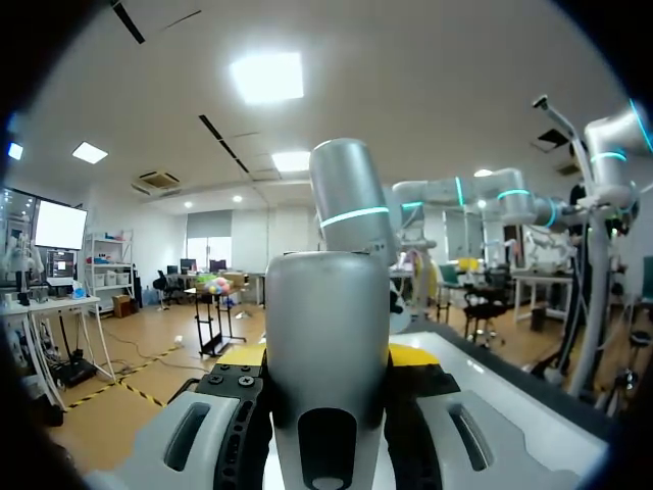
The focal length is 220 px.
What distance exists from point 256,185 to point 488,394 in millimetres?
4405

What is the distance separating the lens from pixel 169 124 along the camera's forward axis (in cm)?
162.8

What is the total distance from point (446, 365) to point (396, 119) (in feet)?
8.48

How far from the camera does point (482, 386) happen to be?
289mm

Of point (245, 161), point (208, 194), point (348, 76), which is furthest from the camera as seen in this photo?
point (208, 194)

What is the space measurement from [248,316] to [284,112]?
3.48m

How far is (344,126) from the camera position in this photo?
233.0 cm

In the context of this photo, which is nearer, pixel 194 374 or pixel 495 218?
pixel 194 374

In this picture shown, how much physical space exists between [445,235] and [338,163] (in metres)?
5.19

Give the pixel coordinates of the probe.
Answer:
(327,327)

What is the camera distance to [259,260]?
192.16 inches

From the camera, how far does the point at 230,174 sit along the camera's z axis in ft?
11.29

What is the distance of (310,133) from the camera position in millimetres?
2473

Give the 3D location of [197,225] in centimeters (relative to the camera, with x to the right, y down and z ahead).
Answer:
(-350.3, -71.7, 485.0)

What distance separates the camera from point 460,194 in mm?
645

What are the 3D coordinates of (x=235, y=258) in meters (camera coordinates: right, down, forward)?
(-2.314, 0.151, 4.843)

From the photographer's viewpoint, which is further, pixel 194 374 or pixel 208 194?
pixel 208 194

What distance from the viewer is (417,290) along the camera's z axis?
2241 mm
